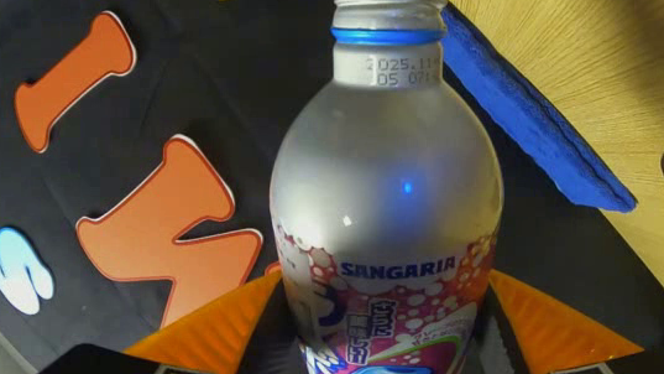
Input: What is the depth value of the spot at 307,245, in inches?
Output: 3.9 in.
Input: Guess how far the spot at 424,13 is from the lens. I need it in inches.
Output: 3.3 in.
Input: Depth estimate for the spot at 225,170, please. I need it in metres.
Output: 0.543 m.
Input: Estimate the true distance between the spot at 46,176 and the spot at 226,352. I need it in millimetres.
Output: 737 mm.
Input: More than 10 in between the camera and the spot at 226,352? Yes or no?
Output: No.
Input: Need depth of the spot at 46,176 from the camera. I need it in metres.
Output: 0.619 m.
